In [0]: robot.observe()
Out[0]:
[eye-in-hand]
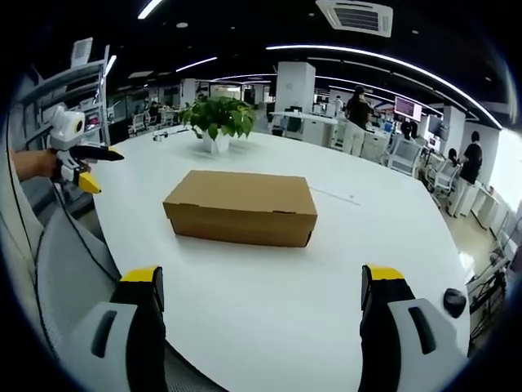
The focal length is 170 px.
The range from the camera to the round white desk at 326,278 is 275 mm.
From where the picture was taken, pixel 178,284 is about 245 mm away.
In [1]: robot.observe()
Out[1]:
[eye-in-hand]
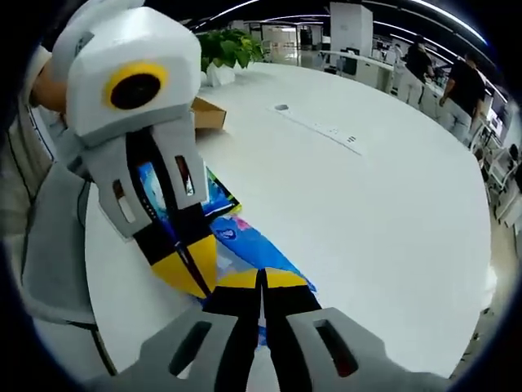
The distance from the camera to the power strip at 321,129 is 343 mm.
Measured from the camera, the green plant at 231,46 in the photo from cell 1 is 475 mm away.
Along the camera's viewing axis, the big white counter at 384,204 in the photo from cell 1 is 212 mm out.
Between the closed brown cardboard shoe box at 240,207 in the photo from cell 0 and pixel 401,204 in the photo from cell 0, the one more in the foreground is the closed brown cardboard shoe box at 240,207 in the photo from cell 0.
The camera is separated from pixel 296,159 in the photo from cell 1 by 286 mm.
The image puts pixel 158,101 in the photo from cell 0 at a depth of 4976 mm.
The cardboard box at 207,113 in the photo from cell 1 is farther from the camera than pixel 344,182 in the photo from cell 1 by 60 mm.
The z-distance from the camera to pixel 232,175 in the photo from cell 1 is 277 mm.
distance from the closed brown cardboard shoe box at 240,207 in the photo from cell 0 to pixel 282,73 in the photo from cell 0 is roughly 5915 mm
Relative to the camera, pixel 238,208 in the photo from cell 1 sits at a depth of 232 mm.
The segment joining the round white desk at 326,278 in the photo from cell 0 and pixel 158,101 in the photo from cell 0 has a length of 7174 mm.
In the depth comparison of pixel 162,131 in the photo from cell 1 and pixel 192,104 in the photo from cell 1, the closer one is pixel 162,131 in the photo from cell 1.
